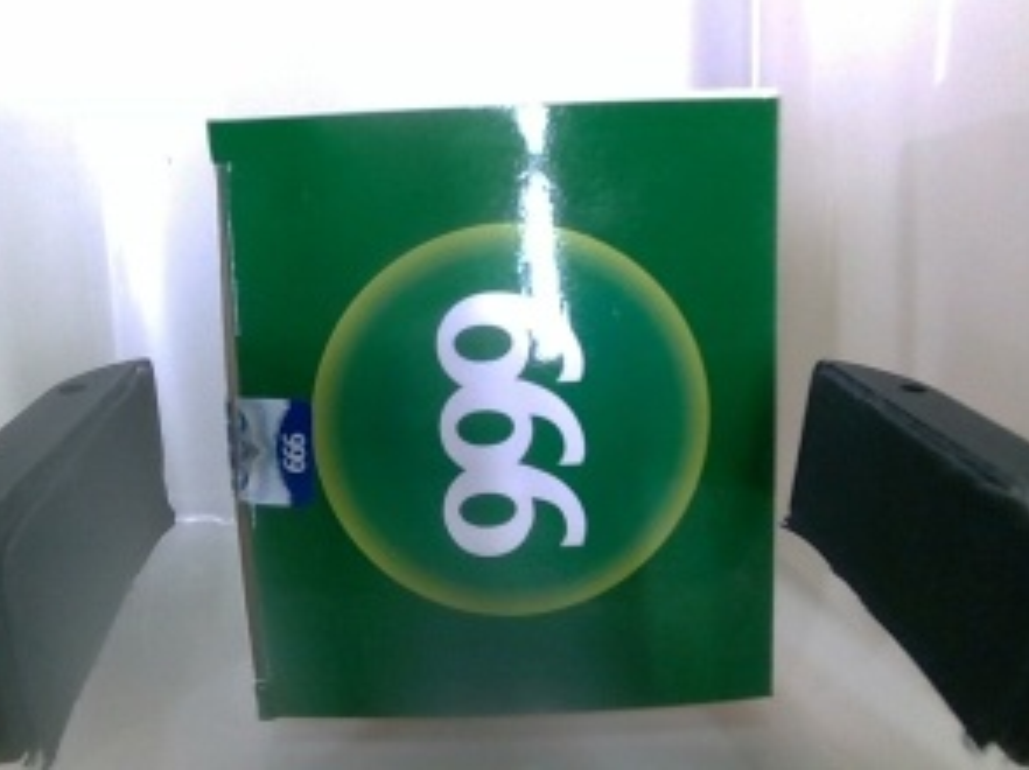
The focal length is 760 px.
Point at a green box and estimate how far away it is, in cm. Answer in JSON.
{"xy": [502, 260], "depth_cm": 7.9}
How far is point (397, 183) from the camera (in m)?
0.08
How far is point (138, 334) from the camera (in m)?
0.19
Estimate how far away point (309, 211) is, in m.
0.08
